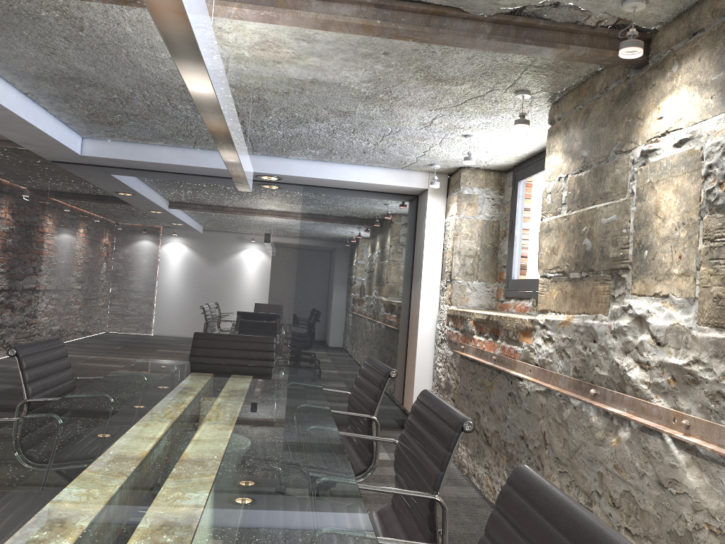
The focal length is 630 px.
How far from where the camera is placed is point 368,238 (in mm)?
5387

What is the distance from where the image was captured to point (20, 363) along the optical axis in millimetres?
2342

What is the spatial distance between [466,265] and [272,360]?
181 cm

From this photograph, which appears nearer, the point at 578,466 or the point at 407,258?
the point at 578,466

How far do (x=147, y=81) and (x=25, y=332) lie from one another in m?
2.81

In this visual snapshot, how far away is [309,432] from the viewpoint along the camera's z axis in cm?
187

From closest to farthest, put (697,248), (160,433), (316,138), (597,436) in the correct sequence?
(160,433), (697,248), (597,436), (316,138)

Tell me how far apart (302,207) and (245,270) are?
72cm

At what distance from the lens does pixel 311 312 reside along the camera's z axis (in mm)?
5312

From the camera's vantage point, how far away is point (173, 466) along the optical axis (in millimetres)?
1430

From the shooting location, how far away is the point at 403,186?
5.06m

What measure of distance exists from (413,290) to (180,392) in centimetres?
319

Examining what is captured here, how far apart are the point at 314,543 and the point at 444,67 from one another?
222cm

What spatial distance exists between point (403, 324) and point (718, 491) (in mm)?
3703

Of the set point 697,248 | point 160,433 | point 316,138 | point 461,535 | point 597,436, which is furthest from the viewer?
point 316,138

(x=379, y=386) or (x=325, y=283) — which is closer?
(x=379, y=386)

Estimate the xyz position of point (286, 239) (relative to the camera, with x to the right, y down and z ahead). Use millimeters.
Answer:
(-646, -279, 5329)

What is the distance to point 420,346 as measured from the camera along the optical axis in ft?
16.5

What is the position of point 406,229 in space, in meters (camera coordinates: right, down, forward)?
(0.38, -0.37, 5.43)

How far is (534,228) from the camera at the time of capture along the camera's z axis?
4225 mm

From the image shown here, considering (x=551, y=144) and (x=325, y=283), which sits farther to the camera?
(x=325, y=283)

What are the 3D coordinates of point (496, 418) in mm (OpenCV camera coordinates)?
(750, 818, 3511)

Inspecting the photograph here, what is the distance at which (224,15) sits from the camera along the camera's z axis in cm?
219
